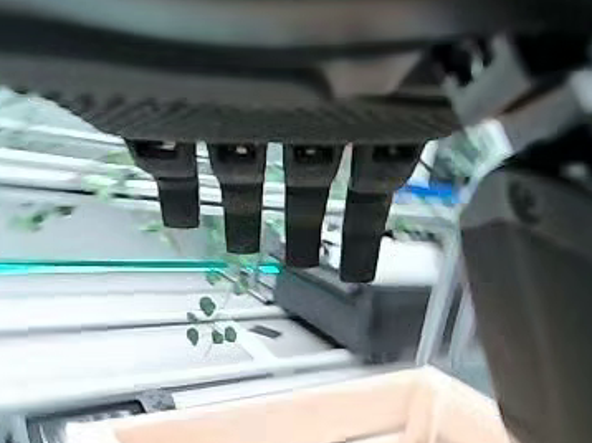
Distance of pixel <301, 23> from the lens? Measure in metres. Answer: 0.055
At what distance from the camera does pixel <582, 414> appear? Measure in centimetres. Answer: 7.4
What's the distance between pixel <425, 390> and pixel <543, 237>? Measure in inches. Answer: 16.7
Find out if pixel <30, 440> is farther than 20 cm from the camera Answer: Yes.
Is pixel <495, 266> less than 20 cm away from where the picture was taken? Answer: Yes.
